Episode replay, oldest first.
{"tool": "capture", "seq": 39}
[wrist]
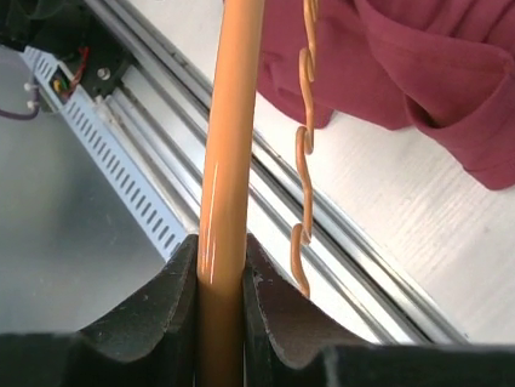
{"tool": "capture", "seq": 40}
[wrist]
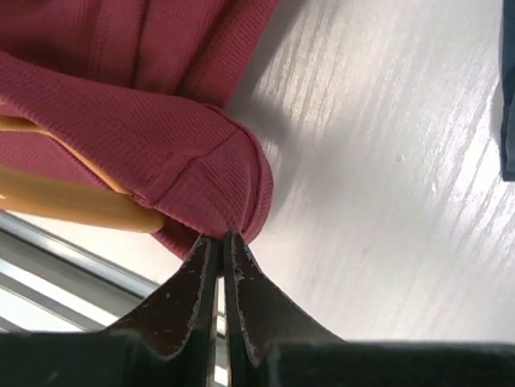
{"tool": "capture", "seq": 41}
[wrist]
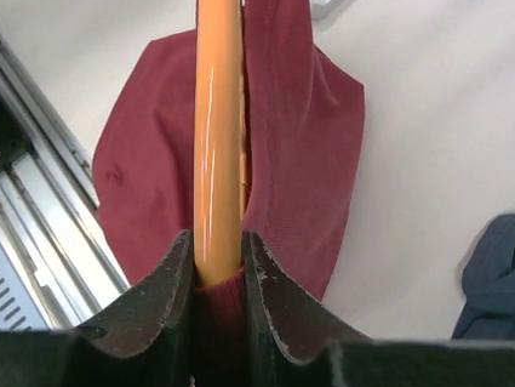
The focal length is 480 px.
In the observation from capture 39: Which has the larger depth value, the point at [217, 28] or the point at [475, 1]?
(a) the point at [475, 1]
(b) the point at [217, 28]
b
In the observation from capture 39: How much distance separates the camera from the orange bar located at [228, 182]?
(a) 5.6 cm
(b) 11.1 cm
b
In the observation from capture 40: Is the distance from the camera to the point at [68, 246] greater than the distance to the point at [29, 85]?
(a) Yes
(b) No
a
